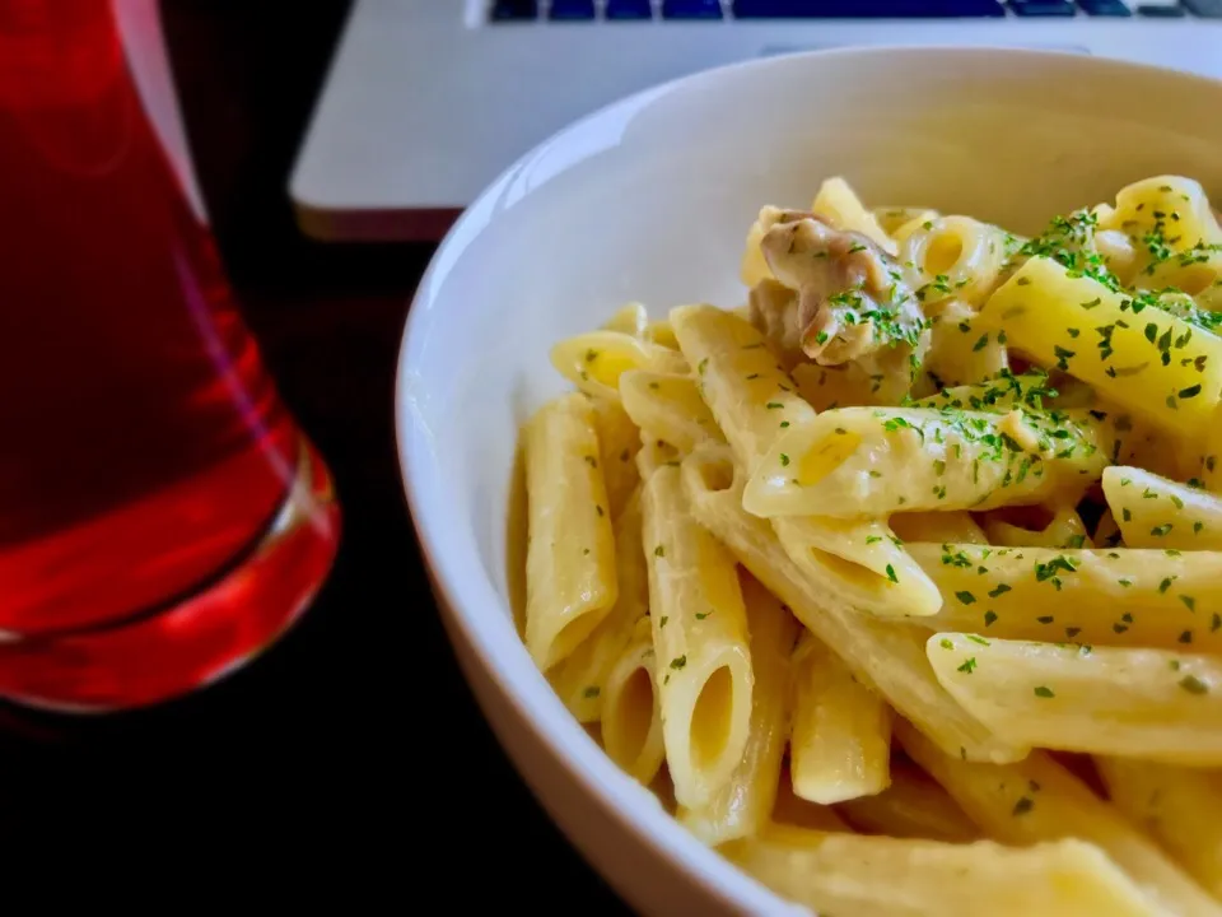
**Question:** How far away does the point at x=131, y=684 sit from the point where this was shot (mm)? Leave out the unit.
**Answer:** 269

**Question:** In three-dimensional space, how far apart are the pasta noodle at x=696, y=643 and the chicken piece at x=838, y=301 (mm)? Leave out the unit.
**Answer:** 50

**Question:** Quick one: depth of the penne pasta at x=927, y=461 (mm)? Leave out the unit.
**Answer:** 221

**Question:** The penne pasta at x=927, y=461 to the point at x=810, y=484, how far (mm)? Leave out the unit.
**Answer:** 16

